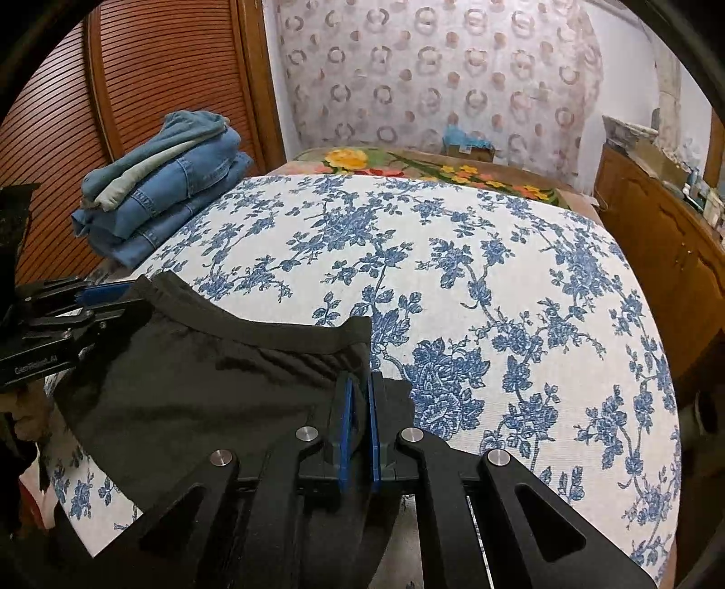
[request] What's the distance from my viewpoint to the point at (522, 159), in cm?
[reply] 141.5
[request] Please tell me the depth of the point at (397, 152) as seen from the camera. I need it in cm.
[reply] 116.8
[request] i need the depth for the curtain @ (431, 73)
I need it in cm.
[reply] 125.8
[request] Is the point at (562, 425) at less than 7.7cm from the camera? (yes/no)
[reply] No
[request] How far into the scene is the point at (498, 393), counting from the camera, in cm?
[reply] 14.2
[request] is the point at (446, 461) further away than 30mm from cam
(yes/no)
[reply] Yes
